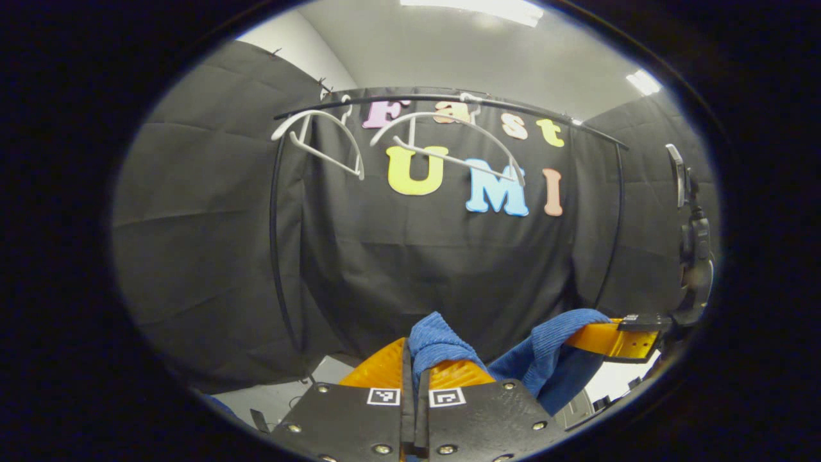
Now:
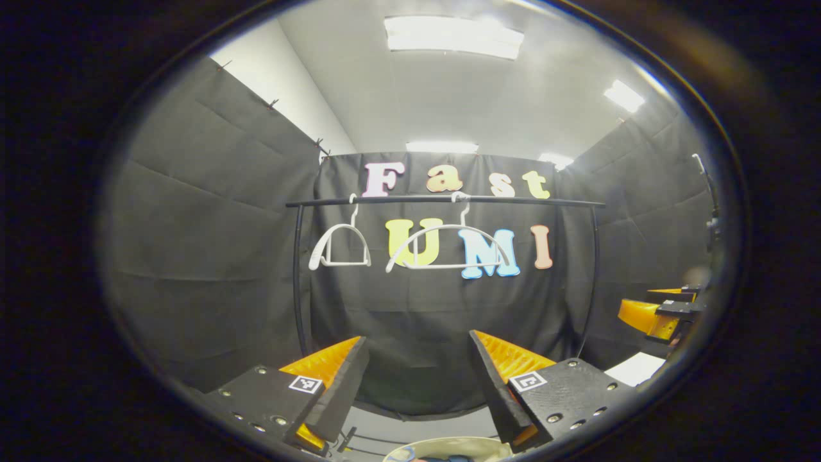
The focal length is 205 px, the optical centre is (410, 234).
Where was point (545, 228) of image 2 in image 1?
[557, 174]
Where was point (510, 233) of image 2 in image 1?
[521, 171]
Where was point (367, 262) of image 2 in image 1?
[359, 173]
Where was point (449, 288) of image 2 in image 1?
[451, 220]
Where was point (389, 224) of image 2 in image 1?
[389, 151]
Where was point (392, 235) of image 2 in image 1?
[392, 161]
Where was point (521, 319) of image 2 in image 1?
[528, 265]
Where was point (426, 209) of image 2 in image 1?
[432, 137]
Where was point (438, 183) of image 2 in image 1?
[446, 115]
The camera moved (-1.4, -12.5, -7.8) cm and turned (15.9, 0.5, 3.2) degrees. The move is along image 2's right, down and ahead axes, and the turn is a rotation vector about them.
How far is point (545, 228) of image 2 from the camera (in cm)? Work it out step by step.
Same point in image 1: (557, 174)
Lens distortion: too large to triangulate
Depth by eye ≈ 99.7 cm
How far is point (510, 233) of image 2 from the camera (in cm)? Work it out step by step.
Same point in image 1: (521, 171)
Lens distortion: too large to triangulate
Depth by eye ≈ 101.8 cm
